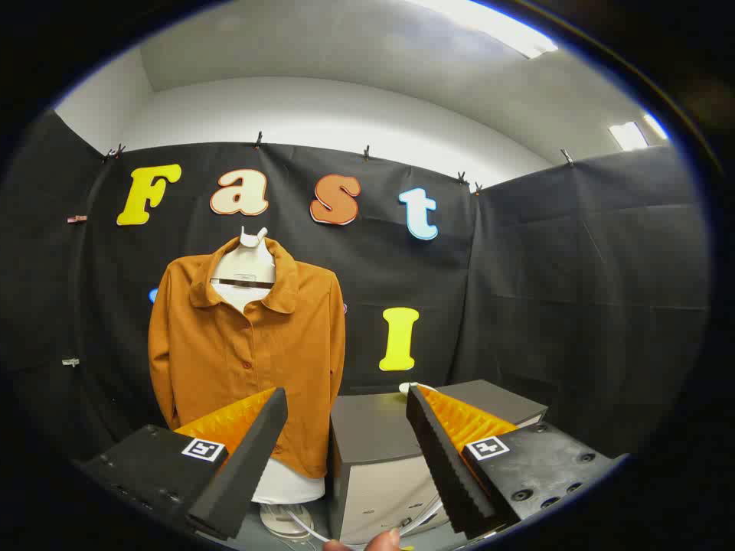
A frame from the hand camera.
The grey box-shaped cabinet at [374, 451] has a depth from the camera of 338 mm.
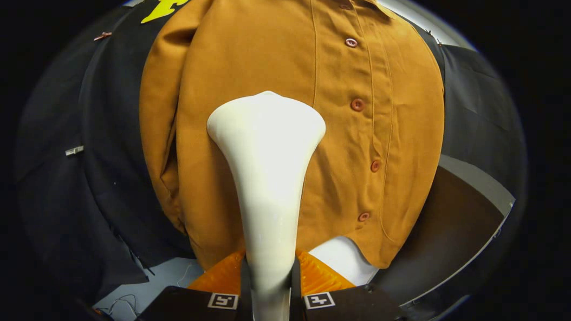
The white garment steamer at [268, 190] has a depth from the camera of 105 mm.
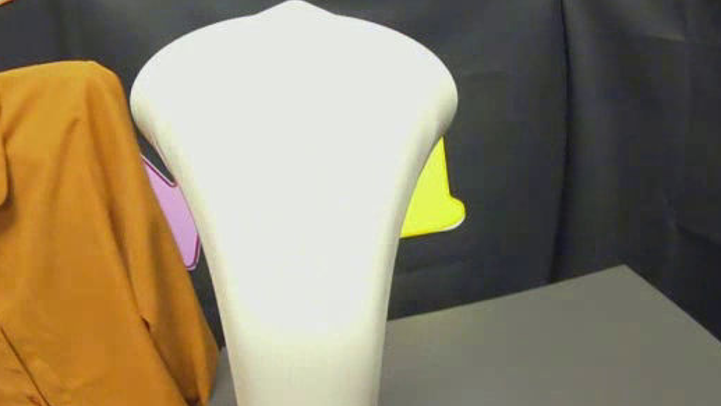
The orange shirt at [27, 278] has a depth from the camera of 302 mm.
